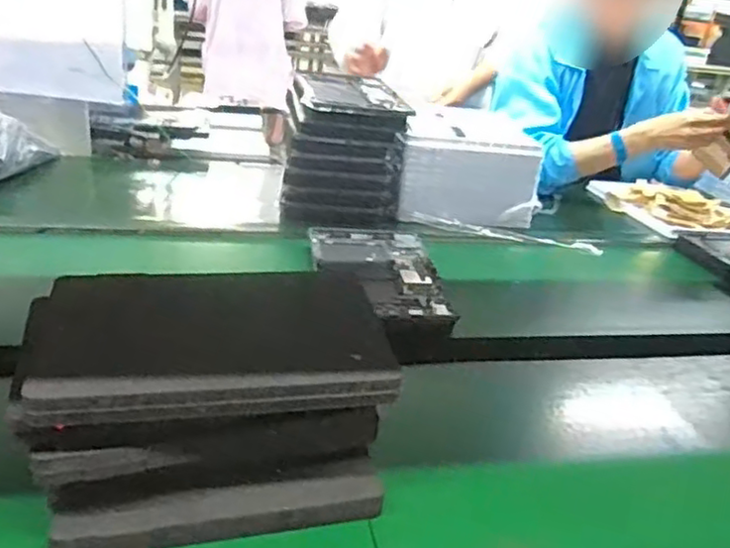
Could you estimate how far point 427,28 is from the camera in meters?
1.496

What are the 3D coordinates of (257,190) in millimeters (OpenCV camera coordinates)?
(-230, -177, 1397)

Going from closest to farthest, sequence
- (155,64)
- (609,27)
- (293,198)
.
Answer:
1. (293,198)
2. (609,27)
3. (155,64)

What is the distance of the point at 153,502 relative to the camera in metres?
0.489

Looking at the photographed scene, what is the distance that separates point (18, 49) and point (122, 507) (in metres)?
0.951

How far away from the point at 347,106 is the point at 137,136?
1.688ft

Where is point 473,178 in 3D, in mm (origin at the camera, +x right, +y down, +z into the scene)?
(178, -155, 1070)

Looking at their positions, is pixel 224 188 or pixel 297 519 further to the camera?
pixel 224 188

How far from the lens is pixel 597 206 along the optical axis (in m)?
1.284

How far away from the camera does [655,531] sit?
541 millimetres

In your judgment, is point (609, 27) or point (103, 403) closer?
point (103, 403)

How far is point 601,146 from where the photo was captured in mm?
1236

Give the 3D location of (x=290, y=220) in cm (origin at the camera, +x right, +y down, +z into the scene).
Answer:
(-11.9, -8.5, 104.8)

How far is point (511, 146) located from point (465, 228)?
0.522 feet

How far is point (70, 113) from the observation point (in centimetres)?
118.8

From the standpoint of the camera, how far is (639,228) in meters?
1.186

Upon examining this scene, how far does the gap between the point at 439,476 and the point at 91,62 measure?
93.8cm

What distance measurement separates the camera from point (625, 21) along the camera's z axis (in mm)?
1256

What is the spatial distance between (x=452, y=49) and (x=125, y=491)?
129.8 centimetres

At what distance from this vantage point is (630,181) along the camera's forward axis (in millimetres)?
1393

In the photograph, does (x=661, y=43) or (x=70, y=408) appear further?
(x=661, y=43)

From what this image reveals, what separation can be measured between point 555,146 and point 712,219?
0.315 meters

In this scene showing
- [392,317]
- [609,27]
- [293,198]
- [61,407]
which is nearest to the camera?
[61,407]
